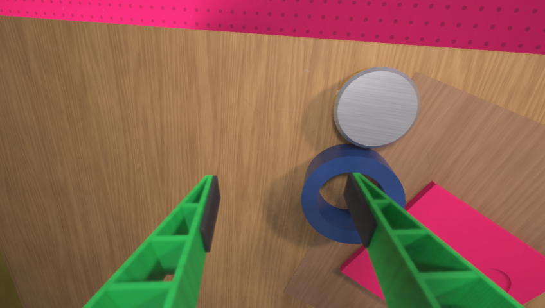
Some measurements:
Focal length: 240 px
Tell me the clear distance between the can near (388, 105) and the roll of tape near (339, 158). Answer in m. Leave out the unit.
0.006
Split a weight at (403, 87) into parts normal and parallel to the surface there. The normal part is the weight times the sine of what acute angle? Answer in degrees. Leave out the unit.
90
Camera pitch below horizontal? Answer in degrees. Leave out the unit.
68
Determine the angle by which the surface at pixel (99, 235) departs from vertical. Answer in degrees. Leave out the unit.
90
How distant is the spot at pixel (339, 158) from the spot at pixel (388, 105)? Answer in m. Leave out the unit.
0.072
